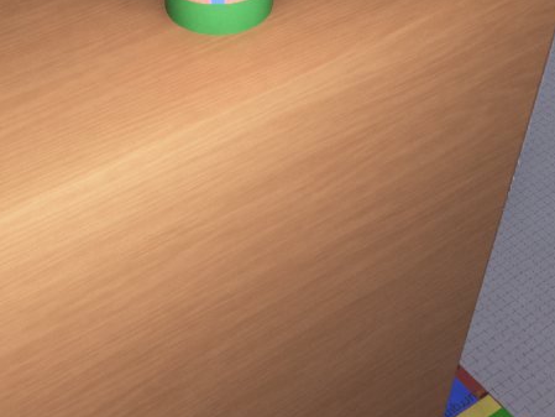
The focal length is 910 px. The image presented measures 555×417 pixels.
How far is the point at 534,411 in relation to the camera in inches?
65.43

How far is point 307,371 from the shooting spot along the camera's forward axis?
53.1 cm

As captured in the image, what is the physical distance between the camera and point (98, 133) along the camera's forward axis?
0.340m

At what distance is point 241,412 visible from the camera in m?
0.511

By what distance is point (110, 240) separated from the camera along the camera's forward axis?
13.95 inches

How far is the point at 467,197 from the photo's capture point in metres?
0.524

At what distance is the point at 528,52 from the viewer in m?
0.468

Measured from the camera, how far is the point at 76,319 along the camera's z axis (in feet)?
1.213
